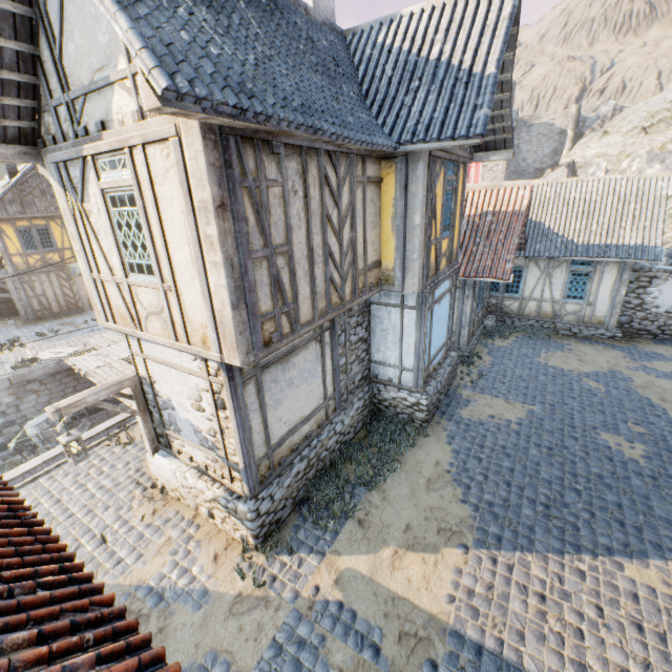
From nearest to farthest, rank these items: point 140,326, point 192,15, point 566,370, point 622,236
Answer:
point 192,15 < point 140,326 < point 566,370 < point 622,236

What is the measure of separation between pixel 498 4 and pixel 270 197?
645 centimetres

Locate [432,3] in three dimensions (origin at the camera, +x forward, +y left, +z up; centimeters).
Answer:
(741, -212, 733)

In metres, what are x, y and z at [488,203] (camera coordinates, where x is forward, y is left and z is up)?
(12.44, -5.66, 4.92)

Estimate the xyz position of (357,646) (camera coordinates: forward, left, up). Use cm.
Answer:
(498, -32, -460)

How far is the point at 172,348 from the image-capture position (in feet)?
17.9

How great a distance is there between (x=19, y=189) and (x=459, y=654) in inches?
1058

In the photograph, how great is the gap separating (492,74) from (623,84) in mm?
79536

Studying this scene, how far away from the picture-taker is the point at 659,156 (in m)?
30.1

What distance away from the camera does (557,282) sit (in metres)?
14.8

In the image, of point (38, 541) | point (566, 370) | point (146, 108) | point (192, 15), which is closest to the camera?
point (146, 108)

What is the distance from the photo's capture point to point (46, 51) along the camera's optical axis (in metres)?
4.78

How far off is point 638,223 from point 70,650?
61.7 feet

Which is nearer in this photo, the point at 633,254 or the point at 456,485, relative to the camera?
the point at 456,485

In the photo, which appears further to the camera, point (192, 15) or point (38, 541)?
point (192, 15)

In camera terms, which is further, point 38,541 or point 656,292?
point 656,292

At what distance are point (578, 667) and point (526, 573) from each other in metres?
1.25

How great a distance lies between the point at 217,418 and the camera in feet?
19.4

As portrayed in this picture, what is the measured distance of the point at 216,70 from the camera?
338 centimetres

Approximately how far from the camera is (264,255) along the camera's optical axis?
4668 mm

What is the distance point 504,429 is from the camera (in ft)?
30.5

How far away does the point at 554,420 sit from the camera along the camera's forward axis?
958 centimetres

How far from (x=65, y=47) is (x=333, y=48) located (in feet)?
17.2
